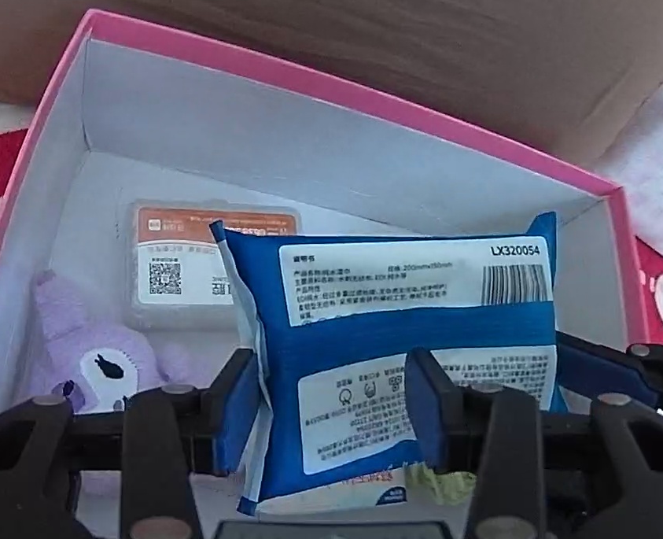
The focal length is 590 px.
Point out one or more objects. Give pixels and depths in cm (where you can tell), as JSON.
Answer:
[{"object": "purple plush", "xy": [88, 352], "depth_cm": 23.3}, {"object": "orange label", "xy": [206, 260]}, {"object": "open pink box", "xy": [324, 78], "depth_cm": 24.1}]

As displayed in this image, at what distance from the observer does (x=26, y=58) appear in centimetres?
25.0

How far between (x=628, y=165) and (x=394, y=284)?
1.041 feet

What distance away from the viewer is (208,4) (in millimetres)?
240

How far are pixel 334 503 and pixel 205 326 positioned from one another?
0.351 ft

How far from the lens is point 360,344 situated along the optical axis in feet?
0.528

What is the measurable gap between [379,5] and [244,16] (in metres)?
0.062

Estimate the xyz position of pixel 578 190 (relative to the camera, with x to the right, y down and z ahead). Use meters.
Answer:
(0.135, -0.041, 0.299)

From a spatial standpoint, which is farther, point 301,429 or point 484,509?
point 301,429

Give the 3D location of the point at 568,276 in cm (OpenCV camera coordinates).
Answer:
(14.0, 0.6, 32.8)

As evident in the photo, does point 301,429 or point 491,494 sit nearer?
point 491,494

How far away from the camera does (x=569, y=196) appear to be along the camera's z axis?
30.7 cm

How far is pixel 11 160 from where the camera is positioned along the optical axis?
0.919ft

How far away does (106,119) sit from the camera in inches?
10.79

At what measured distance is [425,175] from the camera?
0.992 feet

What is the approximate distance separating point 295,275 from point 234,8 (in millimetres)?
152

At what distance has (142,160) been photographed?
308 mm

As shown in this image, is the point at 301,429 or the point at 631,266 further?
the point at 631,266
